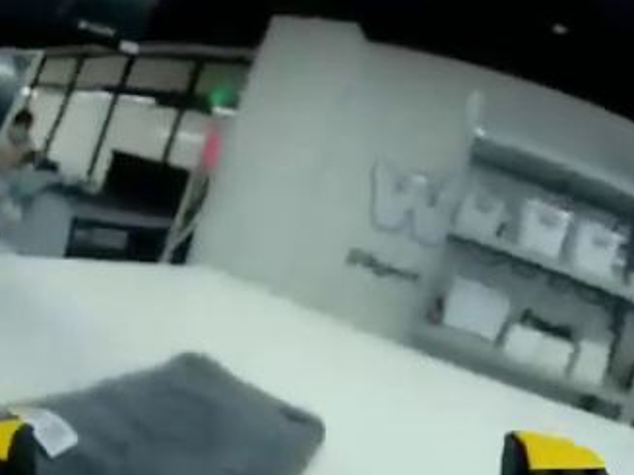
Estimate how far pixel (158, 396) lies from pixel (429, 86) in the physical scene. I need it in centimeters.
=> 292.4 centimeters
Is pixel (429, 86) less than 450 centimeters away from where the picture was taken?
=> Yes
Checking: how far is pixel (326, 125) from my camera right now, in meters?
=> 2.874 meters
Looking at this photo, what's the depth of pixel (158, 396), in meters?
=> 0.338 meters
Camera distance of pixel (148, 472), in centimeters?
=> 23.0 centimeters
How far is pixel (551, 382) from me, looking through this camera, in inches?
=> 93.9 inches
